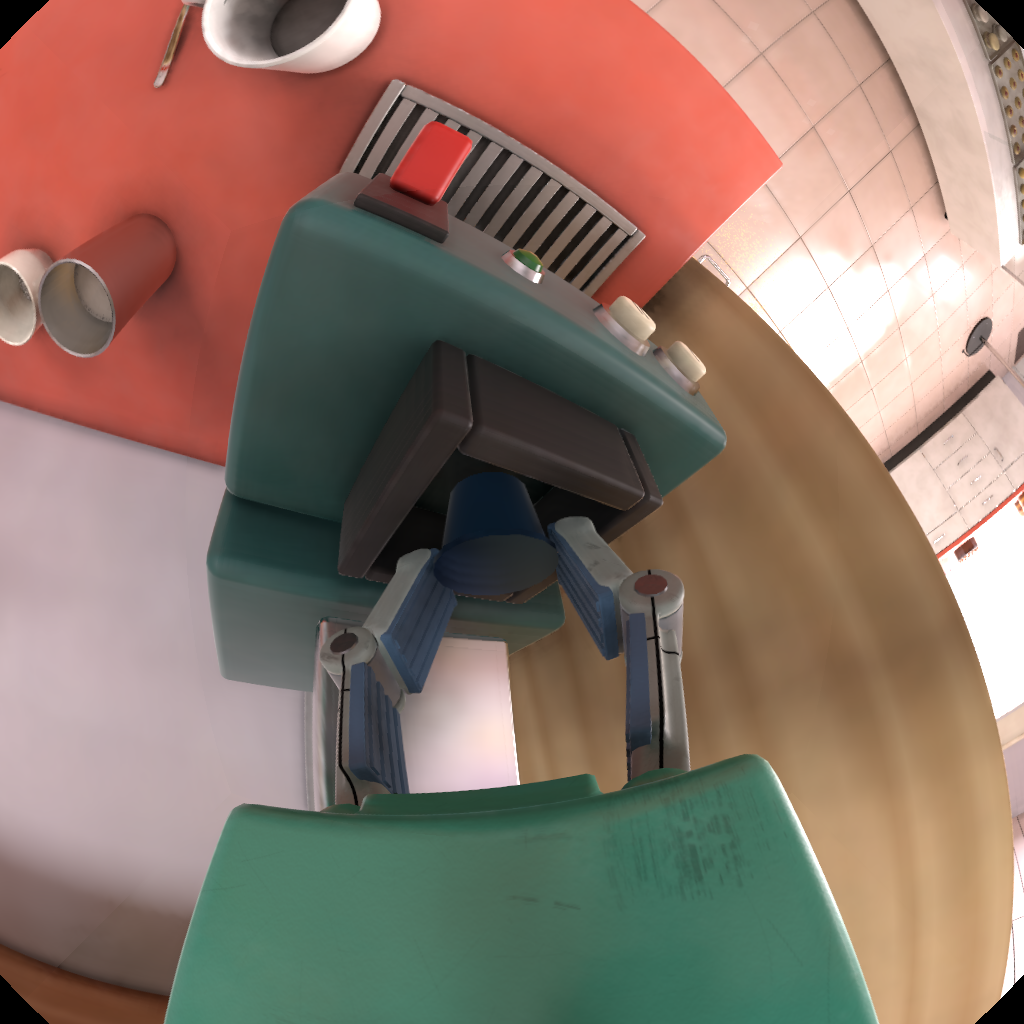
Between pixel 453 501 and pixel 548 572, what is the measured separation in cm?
3.7

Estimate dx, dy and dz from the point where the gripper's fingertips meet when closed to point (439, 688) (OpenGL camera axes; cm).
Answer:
(-2.4, -4.7, -2.4)

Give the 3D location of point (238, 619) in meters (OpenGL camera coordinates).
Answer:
(-0.128, -0.050, -0.161)

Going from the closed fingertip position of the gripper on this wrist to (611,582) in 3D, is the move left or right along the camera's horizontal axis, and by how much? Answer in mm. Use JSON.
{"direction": "right", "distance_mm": 27}

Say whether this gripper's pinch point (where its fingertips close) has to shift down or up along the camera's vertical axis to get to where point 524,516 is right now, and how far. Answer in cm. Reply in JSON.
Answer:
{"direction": "up", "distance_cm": 2.0}

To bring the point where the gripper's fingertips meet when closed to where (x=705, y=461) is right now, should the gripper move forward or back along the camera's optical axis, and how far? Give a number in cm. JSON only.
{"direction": "forward", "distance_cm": 3.8}

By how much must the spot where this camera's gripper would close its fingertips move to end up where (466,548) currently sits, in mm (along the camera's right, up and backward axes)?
(-9, 11, 13)

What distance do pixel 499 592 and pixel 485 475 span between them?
40 mm

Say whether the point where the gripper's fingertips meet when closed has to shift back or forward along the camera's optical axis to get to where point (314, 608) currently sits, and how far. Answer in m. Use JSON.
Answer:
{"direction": "forward", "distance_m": 0.033}

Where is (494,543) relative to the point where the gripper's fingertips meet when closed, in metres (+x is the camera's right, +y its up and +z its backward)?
(-0.001, 0.013, 0.014)

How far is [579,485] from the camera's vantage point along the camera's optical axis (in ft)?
0.37

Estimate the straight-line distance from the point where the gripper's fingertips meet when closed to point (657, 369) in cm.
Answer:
9.5

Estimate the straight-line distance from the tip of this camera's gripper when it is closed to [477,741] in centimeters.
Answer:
7.3

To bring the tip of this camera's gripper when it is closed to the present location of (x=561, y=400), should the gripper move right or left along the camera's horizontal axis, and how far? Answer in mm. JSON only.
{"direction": "right", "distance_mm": 18}

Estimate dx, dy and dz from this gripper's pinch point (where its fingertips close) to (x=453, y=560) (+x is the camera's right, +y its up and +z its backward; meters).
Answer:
(-0.013, 0.008, 0.009)

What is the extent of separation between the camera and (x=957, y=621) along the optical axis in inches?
4.90

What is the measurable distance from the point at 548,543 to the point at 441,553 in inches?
1.17

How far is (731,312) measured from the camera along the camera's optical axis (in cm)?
29.9

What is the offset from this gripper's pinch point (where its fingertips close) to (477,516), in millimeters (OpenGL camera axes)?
(-6, 20, 9)

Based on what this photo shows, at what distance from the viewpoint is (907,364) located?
58.61 inches
